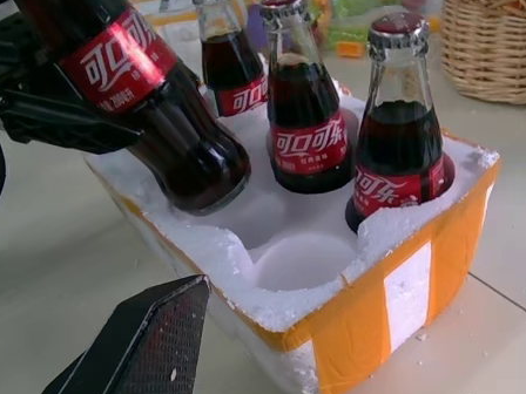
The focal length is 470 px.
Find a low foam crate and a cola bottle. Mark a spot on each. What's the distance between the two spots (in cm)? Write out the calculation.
Low foam crate: at (321, 300), depth ≈ 20.8 cm
Cola bottle: at (106, 48), depth ≈ 20.6 cm
Offset in the image plane ≈ 14.9 cm
Depth offset = 20.8 - 20.6 = 0.2 cm
Distance = √(offset in the image plane² + depth offset²) = √(14.9² + 0.2²) = 14.9 cm
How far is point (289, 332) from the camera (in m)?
0.202
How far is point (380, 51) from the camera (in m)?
0.210
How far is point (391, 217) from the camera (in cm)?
24.0
